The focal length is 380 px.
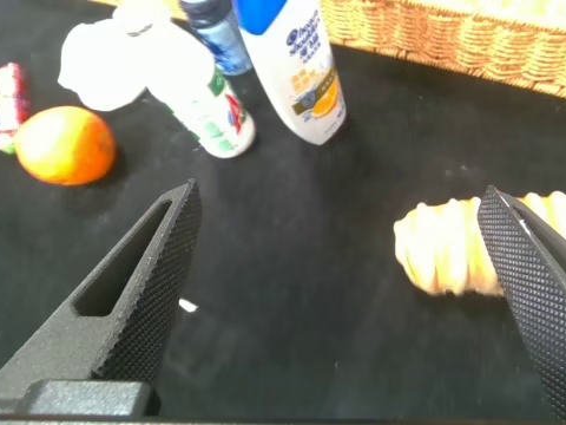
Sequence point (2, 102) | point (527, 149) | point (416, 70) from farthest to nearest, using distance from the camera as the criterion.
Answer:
point (2, 102)
point (416, 70)
point (527, 149)

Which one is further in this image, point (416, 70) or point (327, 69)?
point (416, 70)

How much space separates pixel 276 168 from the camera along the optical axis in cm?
33.7

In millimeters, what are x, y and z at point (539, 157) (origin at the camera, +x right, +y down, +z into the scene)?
(190, -41, 269)

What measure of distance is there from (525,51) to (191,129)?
260mm

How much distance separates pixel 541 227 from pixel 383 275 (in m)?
0.184

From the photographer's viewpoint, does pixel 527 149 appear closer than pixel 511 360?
No

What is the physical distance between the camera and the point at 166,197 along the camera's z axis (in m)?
0.114

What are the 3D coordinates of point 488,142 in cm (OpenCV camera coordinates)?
(16.0, -5.5, 28.5)

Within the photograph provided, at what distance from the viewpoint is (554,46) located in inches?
9.75

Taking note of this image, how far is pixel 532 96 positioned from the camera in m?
0.289

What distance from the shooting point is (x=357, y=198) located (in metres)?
0.302

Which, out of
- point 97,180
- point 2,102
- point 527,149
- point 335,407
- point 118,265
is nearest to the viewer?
point 118,265

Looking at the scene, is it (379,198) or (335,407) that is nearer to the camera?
(335,407)

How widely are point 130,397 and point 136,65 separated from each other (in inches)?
9.68

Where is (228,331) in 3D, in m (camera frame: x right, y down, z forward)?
(-0.041, 0.090, 0.294)

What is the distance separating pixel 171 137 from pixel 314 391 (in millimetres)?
271

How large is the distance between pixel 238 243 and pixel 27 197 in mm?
255

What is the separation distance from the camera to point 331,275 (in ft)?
0.931

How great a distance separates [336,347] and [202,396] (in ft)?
0.347

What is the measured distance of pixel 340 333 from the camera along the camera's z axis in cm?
26.6

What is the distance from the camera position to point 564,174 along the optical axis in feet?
0.848

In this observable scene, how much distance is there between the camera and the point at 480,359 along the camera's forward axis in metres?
0.230
